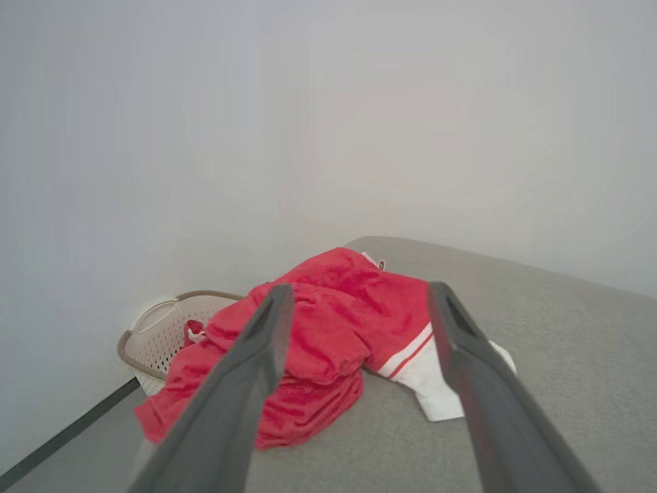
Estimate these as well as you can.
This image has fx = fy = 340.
**Question:** Which of these two is further from the camera: the garment at x=339, y=322, pixel x=516, y=210? Answer in a sentence.
**Answer:** Pixel x=516, y=210 is farther.

**Question:** Which of these two is further from the camera: pixel x=649, y=406, pixel x=363, y=82? Answer in a sentence.
**Answer:** Pixel x=363, y=82 is farther.

**Question:** Which of these two is further from the camera: pixel x=89, y=239, pixel x=135, y=326? Answer in a sentence.
**Answer:** Pixel x=135, y=326 is farther.

**Question:** Which of these two is further from the camera: pixel x=29, y=65, pixel x=508, y=231? Answer in a sentence.
**Answer:** Pixel x=508, y=231 is farther.

